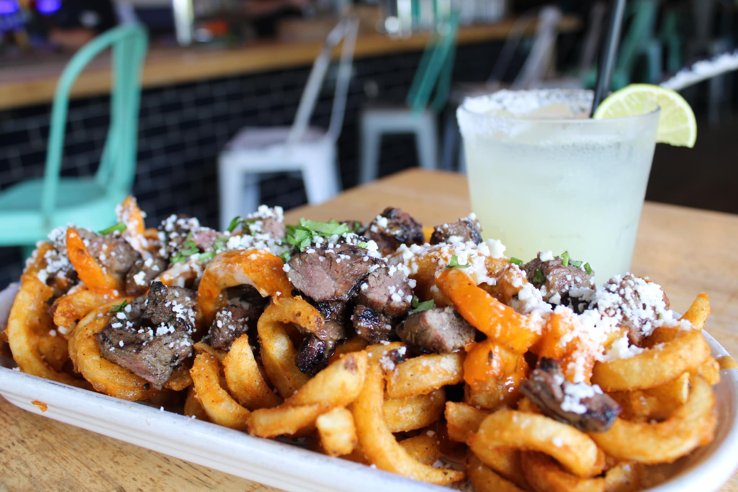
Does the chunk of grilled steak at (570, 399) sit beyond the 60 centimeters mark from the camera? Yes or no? no
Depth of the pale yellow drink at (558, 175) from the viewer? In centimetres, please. about 40.0 centimeters
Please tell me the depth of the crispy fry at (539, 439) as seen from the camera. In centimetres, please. about 26.9 centimeters
